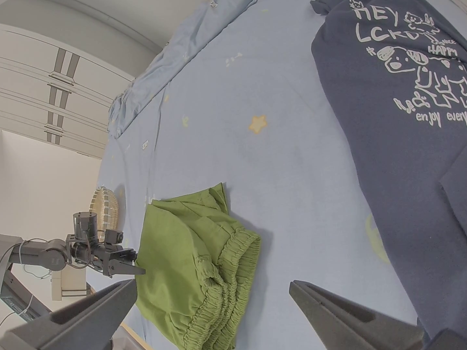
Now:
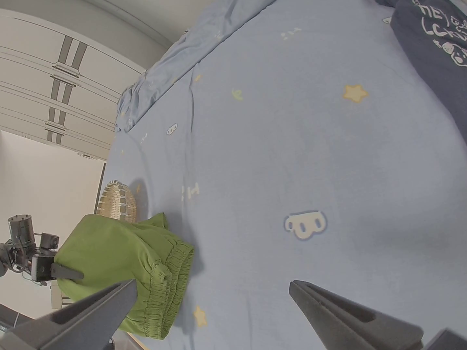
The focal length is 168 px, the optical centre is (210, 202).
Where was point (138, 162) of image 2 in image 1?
[121, 170]
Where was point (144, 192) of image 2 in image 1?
[124, 197]
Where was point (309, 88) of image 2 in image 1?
[227, 119]
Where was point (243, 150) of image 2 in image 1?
[180, 171]
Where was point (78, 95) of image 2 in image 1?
[74, 101]
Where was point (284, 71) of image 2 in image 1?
[217, 102]
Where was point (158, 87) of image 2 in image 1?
[140, 101]
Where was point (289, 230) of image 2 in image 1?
hidden
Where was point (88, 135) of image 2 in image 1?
[85, 136]
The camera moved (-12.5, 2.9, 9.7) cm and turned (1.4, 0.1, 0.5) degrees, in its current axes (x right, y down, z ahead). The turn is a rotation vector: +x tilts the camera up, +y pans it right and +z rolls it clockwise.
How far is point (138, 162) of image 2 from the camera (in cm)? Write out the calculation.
Same point in image 1: (121, 170)
Lens distortion: too large to triangulate
Depth by eye: about 61.5 cm
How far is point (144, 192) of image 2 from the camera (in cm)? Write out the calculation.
Same point in image 1: (124, 197)
Lens distortion: too large to triangulate
Depth by eye: about 50.9 cm
